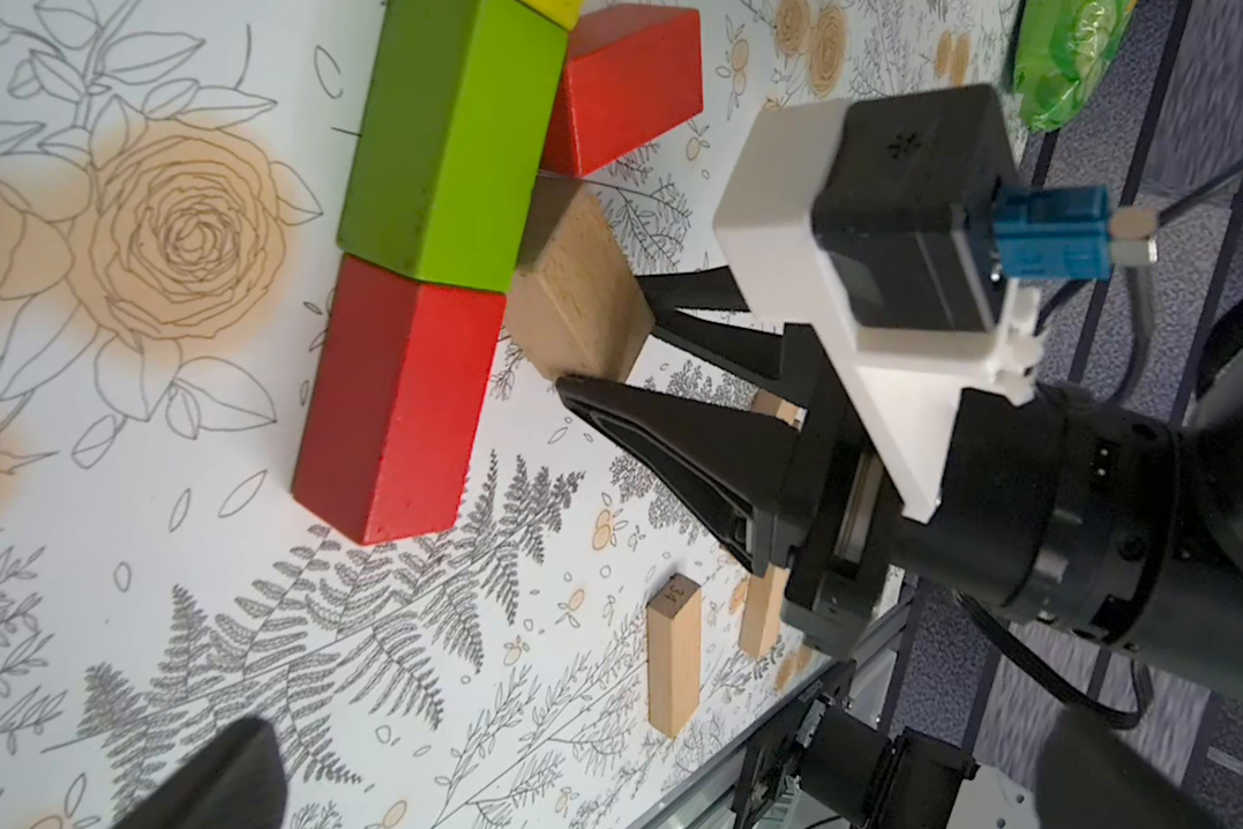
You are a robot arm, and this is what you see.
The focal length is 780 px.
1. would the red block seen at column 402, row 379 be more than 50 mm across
no
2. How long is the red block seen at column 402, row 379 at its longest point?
about 57 mm
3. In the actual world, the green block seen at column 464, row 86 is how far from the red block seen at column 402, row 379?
about 61 mm
